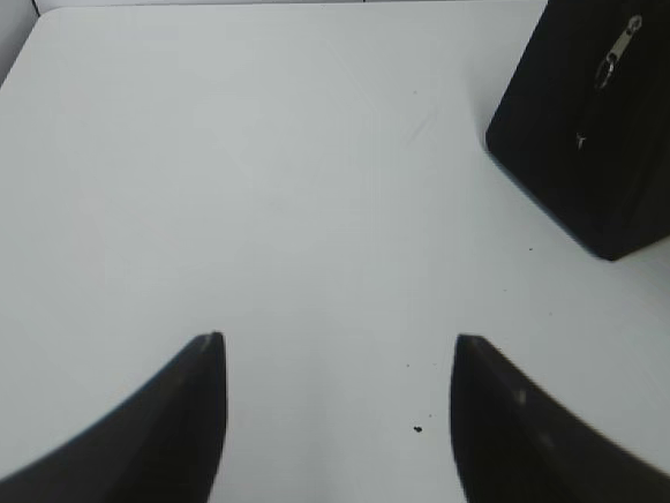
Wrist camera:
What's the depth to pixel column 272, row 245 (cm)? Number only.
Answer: 46.5
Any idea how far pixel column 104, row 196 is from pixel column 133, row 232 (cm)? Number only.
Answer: 5.4
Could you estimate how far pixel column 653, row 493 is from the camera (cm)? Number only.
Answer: 6.8
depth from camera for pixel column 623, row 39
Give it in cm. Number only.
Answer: 36.7
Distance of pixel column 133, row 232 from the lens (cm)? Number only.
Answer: 47.2
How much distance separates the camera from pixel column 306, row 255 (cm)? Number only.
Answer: 45.8
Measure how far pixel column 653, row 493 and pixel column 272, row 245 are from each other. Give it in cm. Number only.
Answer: 40.8
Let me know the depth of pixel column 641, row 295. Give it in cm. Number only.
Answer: 43.8
